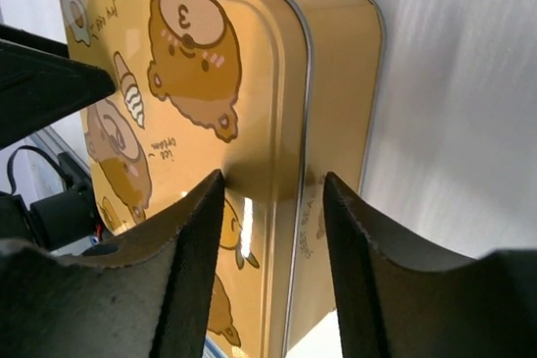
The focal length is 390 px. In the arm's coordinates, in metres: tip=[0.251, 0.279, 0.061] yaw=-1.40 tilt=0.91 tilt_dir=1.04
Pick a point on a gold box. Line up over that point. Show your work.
Gold box: pixel (245, 76)
Spot straight below the gripper: (273, 181)
Error right in the image ≈ 0.001 m
Error up in the image ≈ 0.042 m
Image right, in the arm's axes = (cos(yaw), sin(yaw)) = (cos(-1.40), sin(-1.40)) = (0.170, -0.985)
Image up, in the arm's axes = (-sin(yaw), cos(yaw)) = (0.985, 0.170)
Move = error right × image right + error up × image up = 0.001 × (0.170, -0.985) + 0.042 × (0.985, 0.170) = (0.042, 0.006) m
Goal = tip + move = (0.251, 0.279) + (0.042, 0.006) = (0.293, 0.285) m
Distance to move = √(0.042² + 0.006²) = 0.042 m
Lined up already (within 0.02 m)? 0.042 ≥ 0.02, so no
